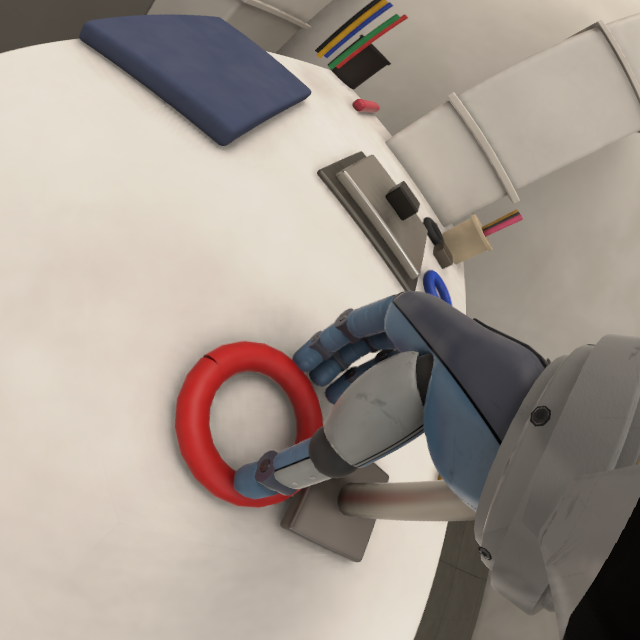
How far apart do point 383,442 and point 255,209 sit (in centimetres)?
18.3

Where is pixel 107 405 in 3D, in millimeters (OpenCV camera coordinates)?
(-88, 36, 99)

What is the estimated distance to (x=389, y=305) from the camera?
0.125 metres

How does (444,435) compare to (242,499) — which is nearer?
(444,435)

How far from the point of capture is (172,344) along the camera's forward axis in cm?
13.0

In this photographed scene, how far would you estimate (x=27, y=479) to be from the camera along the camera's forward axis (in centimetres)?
6.1

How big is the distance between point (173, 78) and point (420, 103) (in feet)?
3.218

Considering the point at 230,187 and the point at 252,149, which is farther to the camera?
the point at 252,149

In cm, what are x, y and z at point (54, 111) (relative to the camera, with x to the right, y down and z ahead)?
(-16.7, -13.1, 10.0)

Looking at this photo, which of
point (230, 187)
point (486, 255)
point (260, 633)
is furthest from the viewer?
point (486, 255)

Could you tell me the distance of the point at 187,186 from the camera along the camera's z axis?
0.543 ft

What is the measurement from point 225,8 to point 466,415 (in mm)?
950

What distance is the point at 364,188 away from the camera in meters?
0.307

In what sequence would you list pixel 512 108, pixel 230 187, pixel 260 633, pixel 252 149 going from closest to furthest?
pixel 260 633 < pixel 230 187 < pixel 252 149 < pixel 512 108

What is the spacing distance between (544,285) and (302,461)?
52.76 inches

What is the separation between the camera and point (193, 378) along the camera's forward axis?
0.120 metres

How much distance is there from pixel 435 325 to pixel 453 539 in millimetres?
2484

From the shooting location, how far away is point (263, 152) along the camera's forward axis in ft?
0.776

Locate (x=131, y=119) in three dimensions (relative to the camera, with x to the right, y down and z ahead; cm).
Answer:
(-13.0, -13.9, 14.4)

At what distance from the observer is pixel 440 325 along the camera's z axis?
8.4cm

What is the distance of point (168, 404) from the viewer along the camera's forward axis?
0.119 m

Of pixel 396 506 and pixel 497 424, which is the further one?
pixel 396 506

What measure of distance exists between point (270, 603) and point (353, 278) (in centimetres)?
25.3
